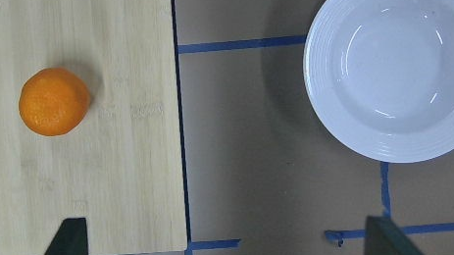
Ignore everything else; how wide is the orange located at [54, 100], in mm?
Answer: From the image, the width of the orange located at [54, 100] is estimated at 73 millimetres.
